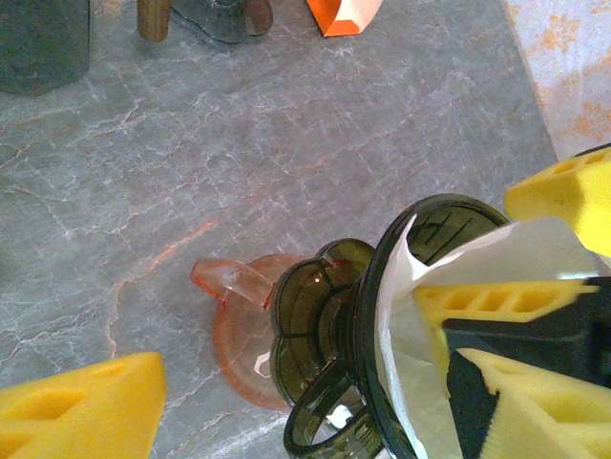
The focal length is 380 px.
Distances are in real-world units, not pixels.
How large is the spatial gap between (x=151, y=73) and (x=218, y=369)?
0.210 m

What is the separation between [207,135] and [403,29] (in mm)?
286

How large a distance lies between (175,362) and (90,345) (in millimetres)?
50

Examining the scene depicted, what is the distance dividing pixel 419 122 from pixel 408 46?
0.311ft

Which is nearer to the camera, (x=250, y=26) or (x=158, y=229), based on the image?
(x=158, y=229)

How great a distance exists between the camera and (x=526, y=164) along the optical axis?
498 mm

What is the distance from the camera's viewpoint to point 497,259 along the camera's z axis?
0.439ft

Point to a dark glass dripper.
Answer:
[444,222]

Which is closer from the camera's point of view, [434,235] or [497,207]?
[434,235]

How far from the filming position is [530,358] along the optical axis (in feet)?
0.296

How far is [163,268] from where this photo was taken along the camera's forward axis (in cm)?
24.2

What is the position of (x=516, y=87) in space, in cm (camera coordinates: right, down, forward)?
(30.9, -20.4, 53.1)

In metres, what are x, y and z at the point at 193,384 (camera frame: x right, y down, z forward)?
(-0.068, 0.097, 0.235)

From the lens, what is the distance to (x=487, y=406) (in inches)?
2.91

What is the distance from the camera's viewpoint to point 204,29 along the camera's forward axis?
0.926 ft

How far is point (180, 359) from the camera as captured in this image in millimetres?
235

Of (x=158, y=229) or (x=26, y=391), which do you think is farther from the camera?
(x=158, y=229)

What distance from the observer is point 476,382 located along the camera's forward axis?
7.8cm
